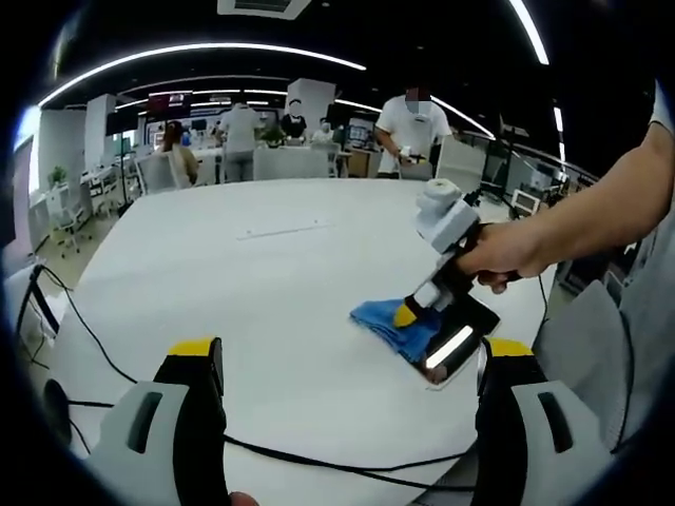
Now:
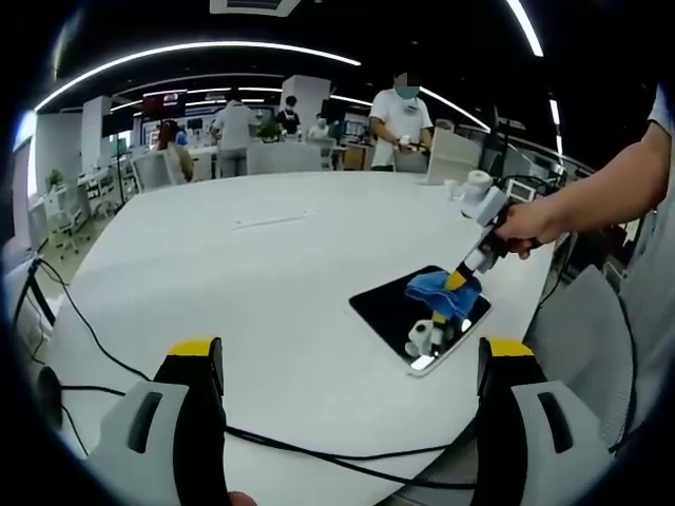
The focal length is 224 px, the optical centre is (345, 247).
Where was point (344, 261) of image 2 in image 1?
[356, 274]
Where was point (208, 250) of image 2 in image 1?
[217, 259]
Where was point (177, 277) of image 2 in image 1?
[186, 287]
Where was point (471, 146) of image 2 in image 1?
[475, 153]
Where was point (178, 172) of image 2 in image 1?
[183, 174]
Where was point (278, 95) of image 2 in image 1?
[283, 98]
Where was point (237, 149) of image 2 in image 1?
[242, 152]
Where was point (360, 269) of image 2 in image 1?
[372, 282]
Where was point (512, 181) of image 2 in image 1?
[516, 191]
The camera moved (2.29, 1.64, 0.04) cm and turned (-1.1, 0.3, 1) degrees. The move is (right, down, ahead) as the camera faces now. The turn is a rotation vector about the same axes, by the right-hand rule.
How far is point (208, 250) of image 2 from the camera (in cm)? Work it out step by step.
In image 1: (217, 259)
Lens distortion: too large to triangulate
Depth by eye ≈ 42.8 cm
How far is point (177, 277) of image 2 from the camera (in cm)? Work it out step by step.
In image 1: (186, 287)
Lens distortion: too large to triangulate
Depth by eye ≈ 33.3 cm
